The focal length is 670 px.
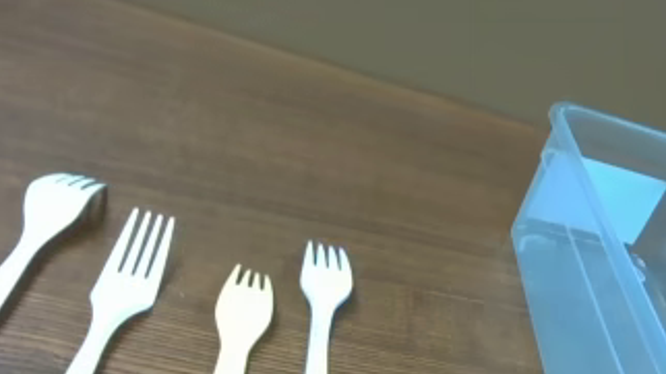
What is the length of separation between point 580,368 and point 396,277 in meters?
0.119

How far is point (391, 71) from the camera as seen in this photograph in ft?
2.036

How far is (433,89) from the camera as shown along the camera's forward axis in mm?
625

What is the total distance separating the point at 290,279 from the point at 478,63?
12.96 inches

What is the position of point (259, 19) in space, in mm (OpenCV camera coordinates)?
(-61, -146, 607)

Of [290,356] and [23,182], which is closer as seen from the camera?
[290,356]

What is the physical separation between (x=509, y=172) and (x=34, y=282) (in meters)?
0.350

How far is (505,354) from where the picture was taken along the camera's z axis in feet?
1.169

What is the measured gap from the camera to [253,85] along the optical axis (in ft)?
1.774

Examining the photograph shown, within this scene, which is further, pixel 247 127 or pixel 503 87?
pixel 503 87

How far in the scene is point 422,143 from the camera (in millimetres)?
536

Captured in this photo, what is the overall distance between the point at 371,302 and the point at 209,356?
9.4 centimetres

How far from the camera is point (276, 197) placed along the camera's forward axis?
0.427 m

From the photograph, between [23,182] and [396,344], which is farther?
[23,182]

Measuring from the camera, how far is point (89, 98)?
0.468 m

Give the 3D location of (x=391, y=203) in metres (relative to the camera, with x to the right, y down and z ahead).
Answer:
(0.041, 0.011, 0.453)

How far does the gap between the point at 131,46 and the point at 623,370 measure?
42.8 centimetres

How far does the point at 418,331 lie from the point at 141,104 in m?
0.248

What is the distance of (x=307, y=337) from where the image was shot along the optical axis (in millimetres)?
335

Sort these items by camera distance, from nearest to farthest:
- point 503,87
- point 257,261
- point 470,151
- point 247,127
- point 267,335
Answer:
point 267,335 → point 257,261 → point 247,127 → point 470,151 → point 503,87

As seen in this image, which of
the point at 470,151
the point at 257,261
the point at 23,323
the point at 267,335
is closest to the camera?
the point at 23,323

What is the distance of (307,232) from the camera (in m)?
0.405

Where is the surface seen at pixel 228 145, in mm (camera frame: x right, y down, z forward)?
(-66, -27, 461)
